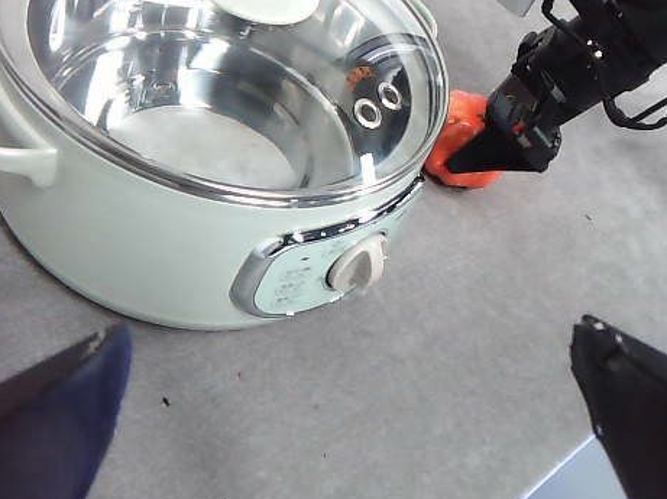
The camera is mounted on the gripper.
If a gripper is opened to exactly fit the pot at x=214, y=94 and then used on the knob at x=359, y=265, would the opening be too wide or too narrow? Too wide
Lit by the same flash from equal distance, which of the knob at x=359, y=265 or the lid at x=191, y=32 would block less of the light? The knob
If a detector's box for the lid at x=191, y=32 landed squarely on the knob at x=359, y=265, is the box displaced to the right or left of where it belongs? Right
Would a coin placed midway between the knob at x=359, y=265 and the lid at x=191, y=32 be on the right of the lid at x=191, y=32 in the photo? Yes
